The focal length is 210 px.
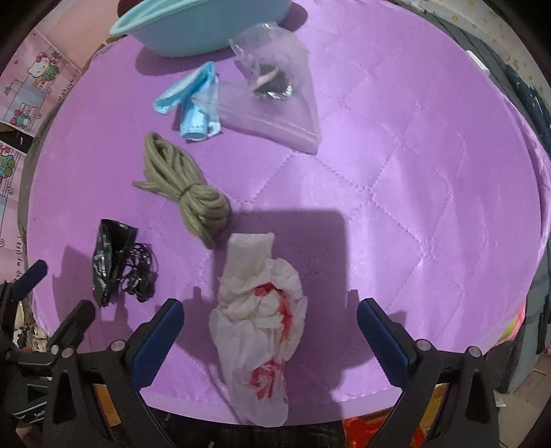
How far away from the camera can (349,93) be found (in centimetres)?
14.3

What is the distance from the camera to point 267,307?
9.9cm

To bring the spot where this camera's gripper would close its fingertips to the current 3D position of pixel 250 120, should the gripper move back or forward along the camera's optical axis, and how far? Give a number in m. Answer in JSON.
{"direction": "forward", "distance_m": 0.023}

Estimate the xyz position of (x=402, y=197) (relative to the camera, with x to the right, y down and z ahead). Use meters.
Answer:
(0.093, -0.030, 0.129)

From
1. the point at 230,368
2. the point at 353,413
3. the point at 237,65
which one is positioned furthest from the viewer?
the point at 237,65

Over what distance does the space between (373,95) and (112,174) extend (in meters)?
0.261

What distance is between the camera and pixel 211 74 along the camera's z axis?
0.147 meters

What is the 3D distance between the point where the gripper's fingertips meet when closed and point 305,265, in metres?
0.029

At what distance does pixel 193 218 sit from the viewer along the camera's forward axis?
0.404 ft

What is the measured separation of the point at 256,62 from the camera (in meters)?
0.161

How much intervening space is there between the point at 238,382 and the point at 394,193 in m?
0.151

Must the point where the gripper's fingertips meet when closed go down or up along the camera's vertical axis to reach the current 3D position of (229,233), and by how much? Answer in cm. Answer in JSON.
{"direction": "up", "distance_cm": 4.0}

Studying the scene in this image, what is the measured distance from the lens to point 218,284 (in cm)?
14.0

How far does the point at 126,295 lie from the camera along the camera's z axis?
14.8 centimetres

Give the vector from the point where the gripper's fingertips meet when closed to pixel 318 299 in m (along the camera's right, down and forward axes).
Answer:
(0.029, 0.002, 0.002)

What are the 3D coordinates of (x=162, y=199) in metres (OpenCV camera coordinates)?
(-0.088, -0.032, 0.152)

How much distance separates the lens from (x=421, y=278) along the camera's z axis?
12.1cm

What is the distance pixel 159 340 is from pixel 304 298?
0.078 metres

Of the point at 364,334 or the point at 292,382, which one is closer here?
the point at 364,334

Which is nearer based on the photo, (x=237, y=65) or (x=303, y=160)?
(x=303, y=160)

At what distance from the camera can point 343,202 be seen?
0.135 metres

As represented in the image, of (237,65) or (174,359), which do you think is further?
(237,65)

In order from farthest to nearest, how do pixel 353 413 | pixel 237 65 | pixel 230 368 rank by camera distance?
pixel 237 65 → pixel 353 413 → pixel 230 368

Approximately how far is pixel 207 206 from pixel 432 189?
16.3 cm

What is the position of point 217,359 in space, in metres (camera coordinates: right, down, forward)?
(-0.040, 0.088, 0.134)

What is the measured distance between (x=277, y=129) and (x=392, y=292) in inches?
5.71

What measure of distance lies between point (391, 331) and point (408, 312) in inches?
2.57
